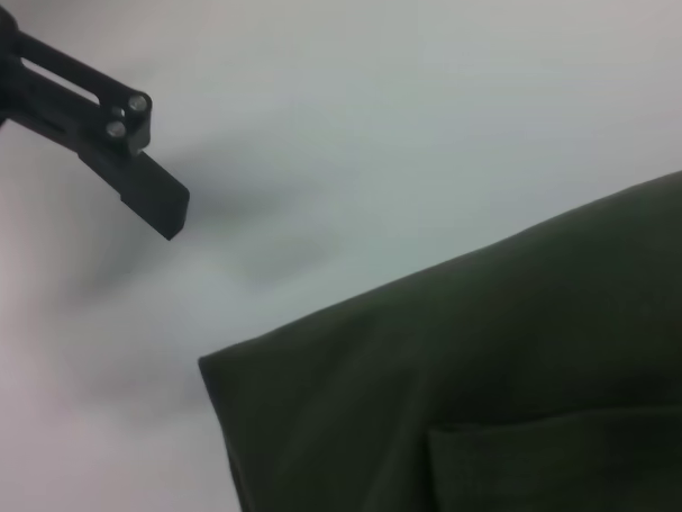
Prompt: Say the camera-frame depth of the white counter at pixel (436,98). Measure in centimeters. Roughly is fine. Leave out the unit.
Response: 31

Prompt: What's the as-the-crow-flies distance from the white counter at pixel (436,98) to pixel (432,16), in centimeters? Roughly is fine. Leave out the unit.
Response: 5

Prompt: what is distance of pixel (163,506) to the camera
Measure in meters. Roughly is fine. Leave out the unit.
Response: 0.25

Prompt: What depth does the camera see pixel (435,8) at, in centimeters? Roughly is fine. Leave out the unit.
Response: 33

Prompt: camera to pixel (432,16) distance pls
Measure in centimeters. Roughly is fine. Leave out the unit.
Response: 33

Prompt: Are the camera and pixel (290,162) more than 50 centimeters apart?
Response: nope

